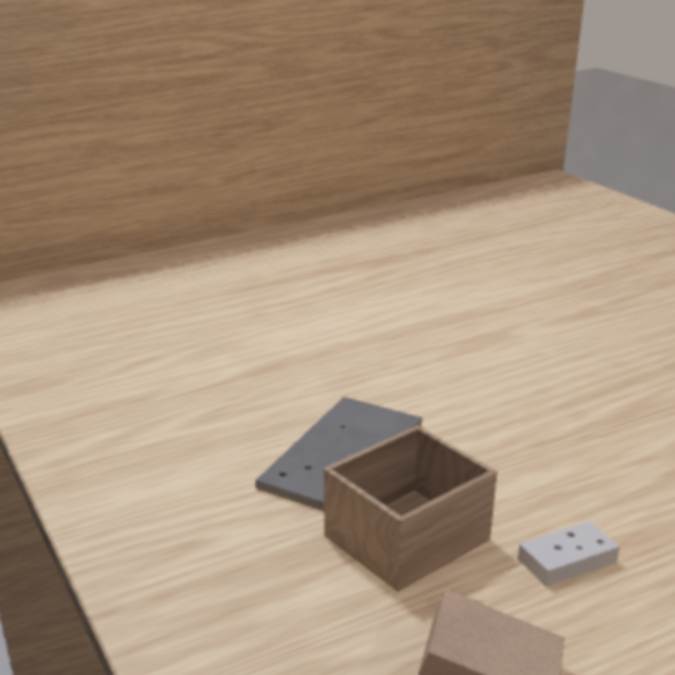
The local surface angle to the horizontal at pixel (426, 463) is 90°.
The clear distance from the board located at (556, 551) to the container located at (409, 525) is 1.2 inches.
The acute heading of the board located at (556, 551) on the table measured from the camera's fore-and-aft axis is 63°.
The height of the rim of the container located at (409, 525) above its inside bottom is 2.6 inches.
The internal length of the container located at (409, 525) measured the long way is 3.8 inches.
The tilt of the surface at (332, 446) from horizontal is 0°.
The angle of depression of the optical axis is 26°.
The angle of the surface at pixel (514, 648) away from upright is 75°.
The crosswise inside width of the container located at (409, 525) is 3.3 inches.
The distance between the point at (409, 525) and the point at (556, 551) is 5.1 inches.
